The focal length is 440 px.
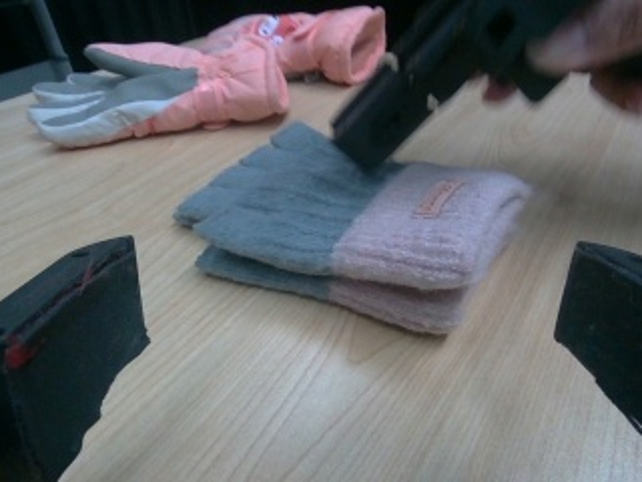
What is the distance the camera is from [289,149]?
0.821 feet

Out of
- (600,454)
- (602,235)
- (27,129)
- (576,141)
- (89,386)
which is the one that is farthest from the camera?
(27,129)

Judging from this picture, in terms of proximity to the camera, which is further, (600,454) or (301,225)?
(301,225)

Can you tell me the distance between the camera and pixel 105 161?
305 millimetres

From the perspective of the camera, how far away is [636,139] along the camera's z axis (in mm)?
284

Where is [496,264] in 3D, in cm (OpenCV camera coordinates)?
(7.8, 1.0, 19.6)

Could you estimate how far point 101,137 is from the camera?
31.8 centimetres

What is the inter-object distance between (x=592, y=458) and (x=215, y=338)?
0.424 ft

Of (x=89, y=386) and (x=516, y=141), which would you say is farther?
(x=516, y=141)

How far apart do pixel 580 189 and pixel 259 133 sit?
0.699ft

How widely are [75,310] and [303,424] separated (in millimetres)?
91

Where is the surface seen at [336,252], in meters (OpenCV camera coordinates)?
(0.006, 0.004, 0.168)

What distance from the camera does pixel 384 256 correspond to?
15.9 centimetres

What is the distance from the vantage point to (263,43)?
1.116 feet

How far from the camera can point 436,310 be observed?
159 millimetres

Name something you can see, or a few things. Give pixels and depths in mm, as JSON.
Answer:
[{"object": "knit gloves", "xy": [356, 227], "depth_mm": 176}]

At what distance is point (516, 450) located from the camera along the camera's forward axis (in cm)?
12.9

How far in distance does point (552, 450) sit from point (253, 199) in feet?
0.50
